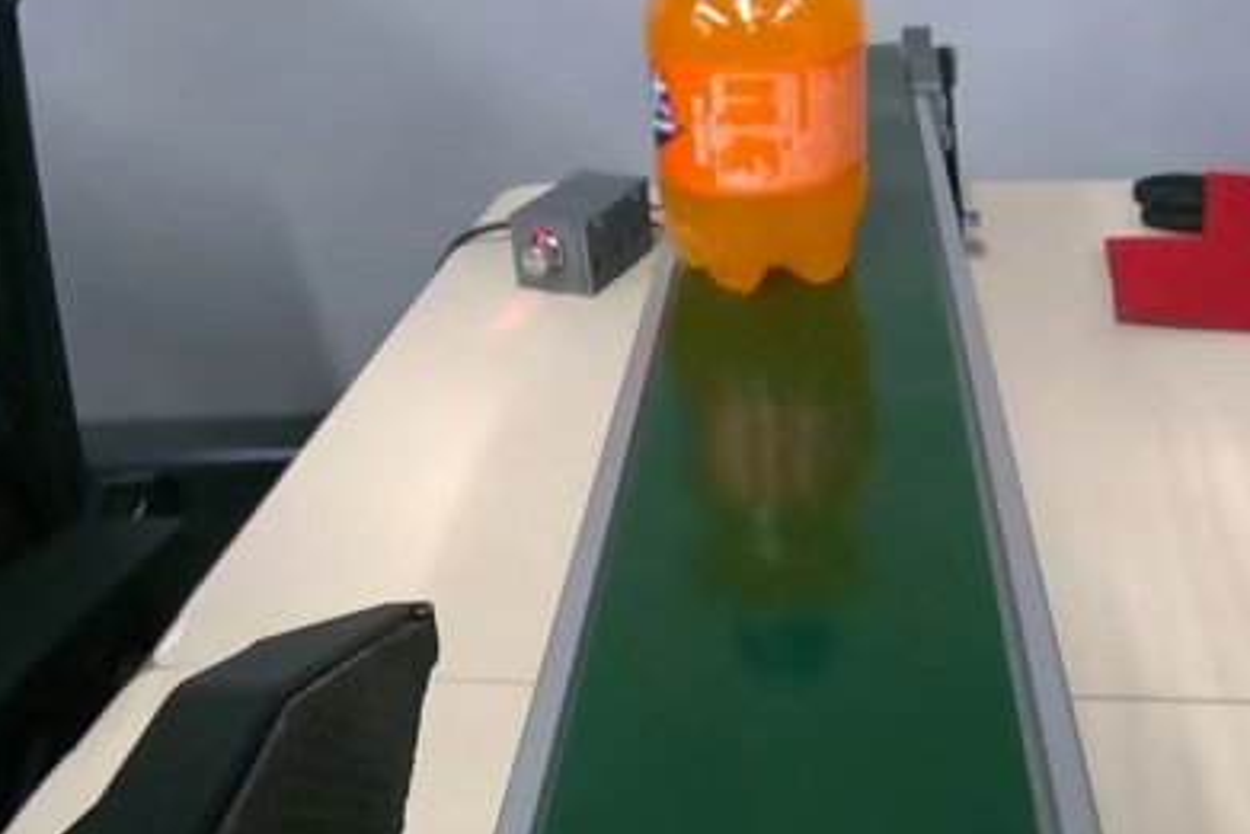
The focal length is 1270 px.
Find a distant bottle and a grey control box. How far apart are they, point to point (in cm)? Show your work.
Distant bottle: pixel (756, 52), depth ≈ 34.8 cm
Grey control box: pixel (580, 234), depth ≈ 57.7 cm
Gap in the image plane ≈ 7.7 cm
Depth gap = 57.7 − 34.8 = 22.9 cm
Straight-line distance = √(gap in the image plane² + depth gap²) = √(7.7² + 22.9²) = 24.2 cm
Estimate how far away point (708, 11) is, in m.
0.347
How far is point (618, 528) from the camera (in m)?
0.273
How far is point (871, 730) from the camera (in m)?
0.212
